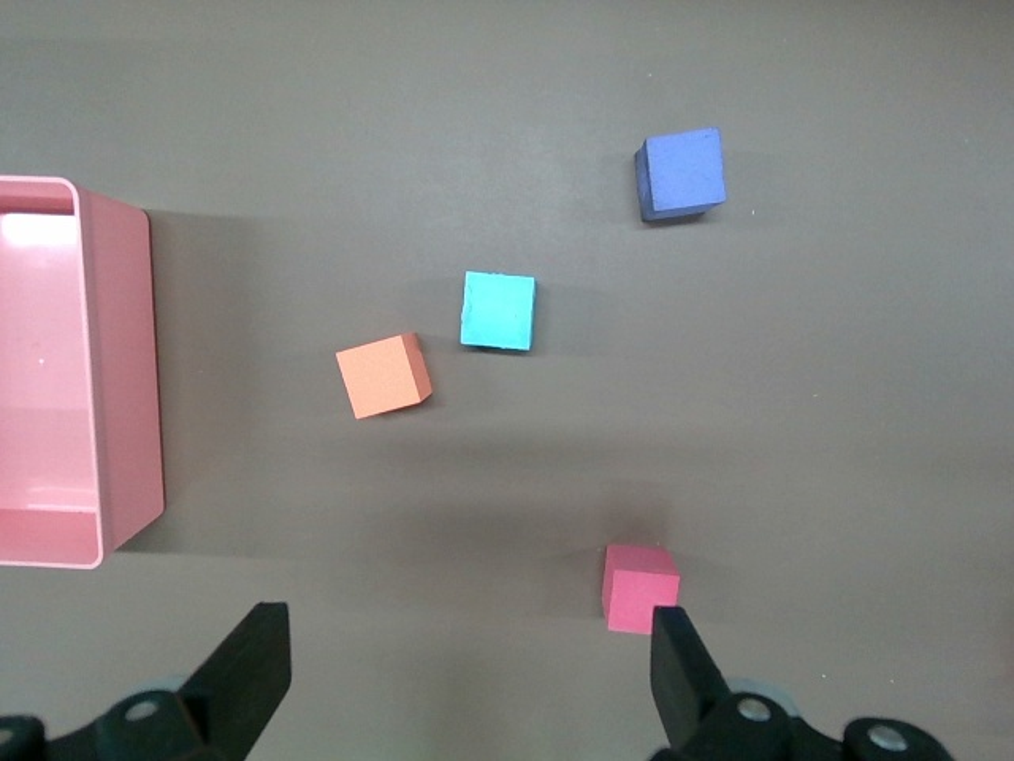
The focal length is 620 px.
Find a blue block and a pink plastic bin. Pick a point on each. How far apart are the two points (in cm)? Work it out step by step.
Blue block: at (682, 183), depth ≈ 49.0 cm
Pink plastic bin: at (65, 373), depth ≈ 59.6 cm
Difference in the image plane ≈ 59.3 cm
Depth difference = 59.6 - 49.0 = 10.6 cm
Distance = sqrt(difference in the image plane^2 + depth difference^2) = sqrt(59.3^2 + 10.6^2) = 60.2 cm
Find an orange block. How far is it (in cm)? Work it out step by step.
Pixel: (385, 373)
Edges: (375, 341), (394, 408)
Apparent span = sqrt((394 - 375)^2 + (408 - 341)^2) = 70 px
True span ≈ 5.9 cm
Depth = focal length * true span / apparent span = 620 * 5.9 / 70 = 52.3 cm
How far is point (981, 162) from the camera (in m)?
0.534
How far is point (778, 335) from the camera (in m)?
0.563
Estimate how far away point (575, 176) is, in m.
0.551
